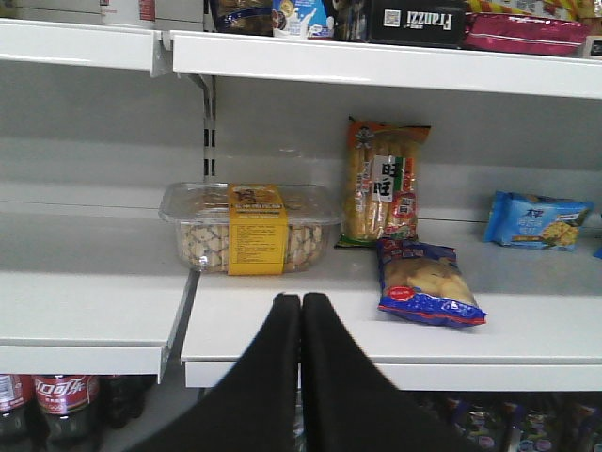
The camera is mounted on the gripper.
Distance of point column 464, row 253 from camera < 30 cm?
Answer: Nope
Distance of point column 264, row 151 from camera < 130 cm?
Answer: Yep
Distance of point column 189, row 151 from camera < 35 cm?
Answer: Nope
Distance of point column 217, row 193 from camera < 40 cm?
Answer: Nope
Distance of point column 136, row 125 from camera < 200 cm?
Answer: Yep
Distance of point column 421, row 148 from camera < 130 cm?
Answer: Yep
